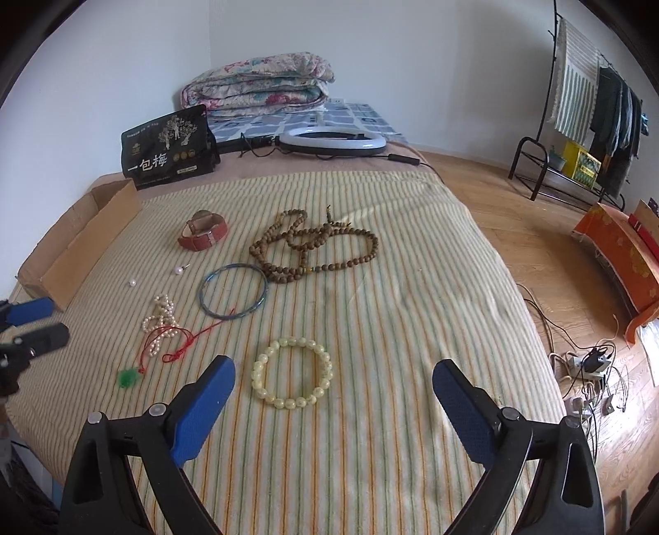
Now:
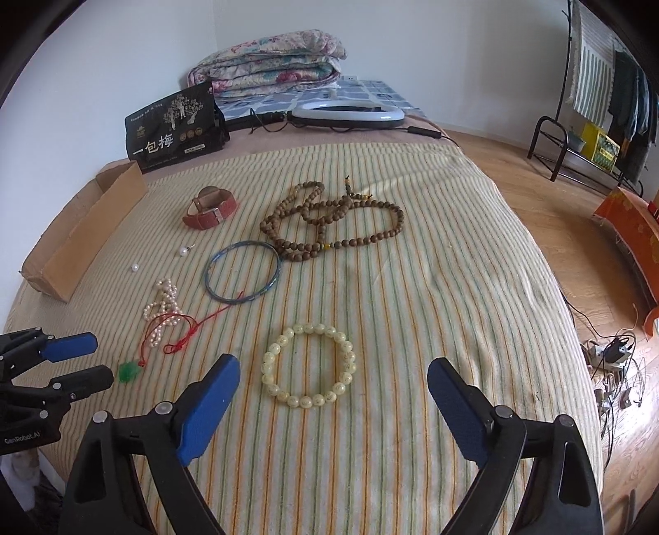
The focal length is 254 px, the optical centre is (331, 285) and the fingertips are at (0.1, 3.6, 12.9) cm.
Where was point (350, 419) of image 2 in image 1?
[328, 418]
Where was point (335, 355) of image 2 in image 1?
[315, 364]
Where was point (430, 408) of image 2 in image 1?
[399, 411]
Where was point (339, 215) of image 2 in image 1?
[320, 241]
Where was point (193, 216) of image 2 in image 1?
[188, 238]
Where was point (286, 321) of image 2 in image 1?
[272, 335]
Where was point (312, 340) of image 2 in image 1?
[295, 352]
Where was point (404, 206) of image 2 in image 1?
[379, 233]
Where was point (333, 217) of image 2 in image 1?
[314, 243]
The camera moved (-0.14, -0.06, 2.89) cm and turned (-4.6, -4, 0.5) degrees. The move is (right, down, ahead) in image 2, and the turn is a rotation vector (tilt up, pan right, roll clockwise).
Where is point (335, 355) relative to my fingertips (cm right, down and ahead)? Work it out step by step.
Match in image 1: (315, 364)
Lens distortion: too large to triangulate
Depth by eye ~ 16.4 cm
Right of the camera ~ 0.3 cm
Down from the camera ~ 4.7 cm
From the fingertips = (right, down, depth) - fingertips = (0.3, 4.7, 16.4) - (0.1, 3.6, 12.9) = (0.2, 1.1, 3.5) cm
Would the fingertips close on that exact spot? no
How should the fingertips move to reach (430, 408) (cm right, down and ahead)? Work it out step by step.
Match in image 1: (399, 411)
Lens distortion: too large to triangulate
Depth by eye ~ 13.7 cm
Right of the camera ~ 6.2 cm
Down from the camera ~ 7.7 cm
From the fingertips = (right, down, depth) - fingertips = (6.2, 7.7, 13.7) - (0.1, 3.6, 12.9) = (6.1, 4.1, 0.8) cm
Would the fingertips close on that exact spot? no
